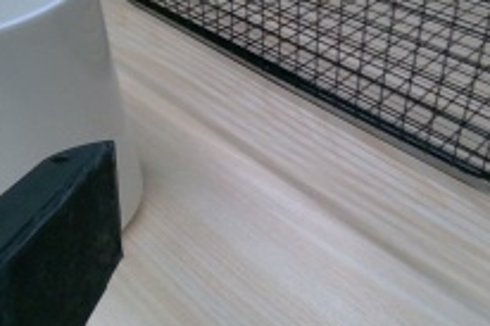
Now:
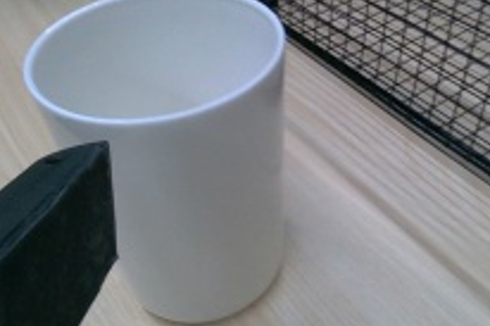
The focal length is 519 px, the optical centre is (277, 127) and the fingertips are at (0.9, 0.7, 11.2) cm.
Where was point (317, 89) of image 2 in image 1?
[183, 54]
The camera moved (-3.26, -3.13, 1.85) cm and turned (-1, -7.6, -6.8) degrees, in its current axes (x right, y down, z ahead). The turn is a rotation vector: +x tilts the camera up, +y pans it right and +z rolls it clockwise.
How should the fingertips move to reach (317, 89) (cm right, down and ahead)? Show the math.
In image 1: (183, 54)
Lens distortion: small
Without the rotation = (183, 54) rotated by (1, 7.6, 6.8) degrees = (262, 39)
Shift in x = 262 - 317 = -55 px
Pixels from centre = 262 - 277 = -15 px
Depth = (focal length * move right - pixels from centre * move ahead) / shift = (519 * (-3.26) - (-15) * 1.85) / (-55) = (-1691.94 - (-27.75)) / (-55) = -1664.19 / (-55) = 30.3 cm
Right of the camera = (x - centre x) * depth / focal length = (317 - 277) * 30.3 / 519 = 2.3 cm
Down from the camera = (y - centre y) * depth / focal length = (89 - 127) * 30.3 / 519 = -2.2 cm
Offset = (right, down, depth) - fingertips = (2.3, -2.2, 30.3) - (0.9, 0.7, 11.2) = (1.4, -2.9, 19.1) cm
Would closing now pinch that exact spot? no
